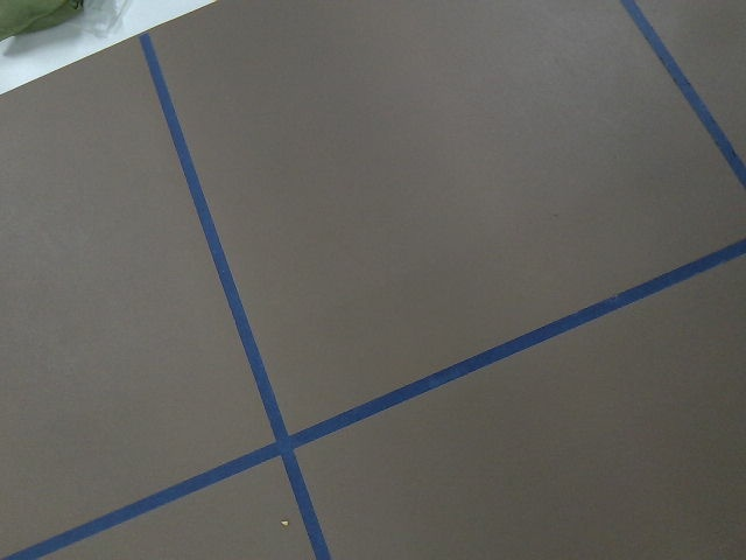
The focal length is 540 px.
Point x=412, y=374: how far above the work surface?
approx. 0.0 cm
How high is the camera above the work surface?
approx. 40.8 cm
